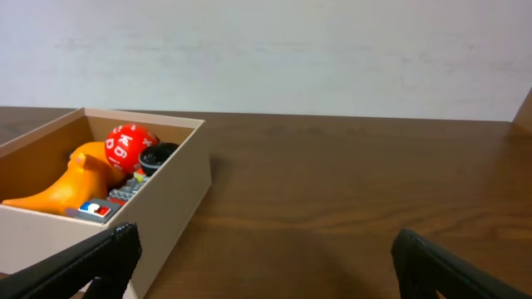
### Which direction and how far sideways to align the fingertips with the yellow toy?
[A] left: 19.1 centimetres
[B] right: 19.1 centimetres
A

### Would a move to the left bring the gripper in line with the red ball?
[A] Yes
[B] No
A

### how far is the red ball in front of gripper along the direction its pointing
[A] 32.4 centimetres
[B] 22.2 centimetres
B

